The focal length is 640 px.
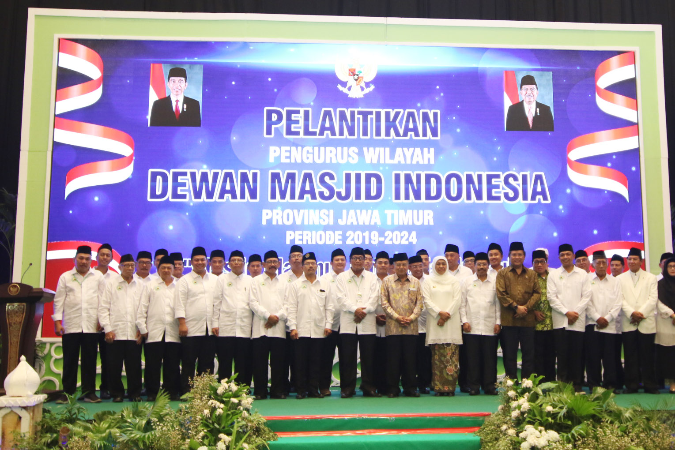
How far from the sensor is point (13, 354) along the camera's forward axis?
4.66m

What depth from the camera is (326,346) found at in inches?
236

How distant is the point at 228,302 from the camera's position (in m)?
5.82

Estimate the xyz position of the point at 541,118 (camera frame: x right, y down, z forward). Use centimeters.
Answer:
(241, -126, 759)

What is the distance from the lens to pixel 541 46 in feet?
25.1

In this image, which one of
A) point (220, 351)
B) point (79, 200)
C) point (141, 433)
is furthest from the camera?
point (79, 200)

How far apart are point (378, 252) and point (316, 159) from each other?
1381mm

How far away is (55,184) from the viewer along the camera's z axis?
709cm

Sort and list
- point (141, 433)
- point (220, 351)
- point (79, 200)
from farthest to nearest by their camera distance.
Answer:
point (79, 200) > point (220, 351) > point (141, 433)

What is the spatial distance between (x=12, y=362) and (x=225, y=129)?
3564 millimetres

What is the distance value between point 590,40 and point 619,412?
5.06 metres

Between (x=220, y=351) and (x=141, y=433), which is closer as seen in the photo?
(x=141, y=433)

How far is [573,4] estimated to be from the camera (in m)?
8.27

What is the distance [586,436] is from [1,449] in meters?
3.57

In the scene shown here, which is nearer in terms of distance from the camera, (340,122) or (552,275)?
(552,275)

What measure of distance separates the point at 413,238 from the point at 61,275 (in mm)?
3748

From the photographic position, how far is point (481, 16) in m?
8.21

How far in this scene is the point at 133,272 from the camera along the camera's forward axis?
20.1 ft

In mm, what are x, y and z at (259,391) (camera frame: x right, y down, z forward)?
(-690, 1484, 5715)

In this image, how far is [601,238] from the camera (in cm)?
740

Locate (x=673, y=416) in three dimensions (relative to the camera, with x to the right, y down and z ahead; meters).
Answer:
(2.18, 1.24, 4.18)

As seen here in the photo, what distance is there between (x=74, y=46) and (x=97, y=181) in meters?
1.57

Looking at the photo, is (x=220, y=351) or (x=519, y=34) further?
(x=519, y=34)
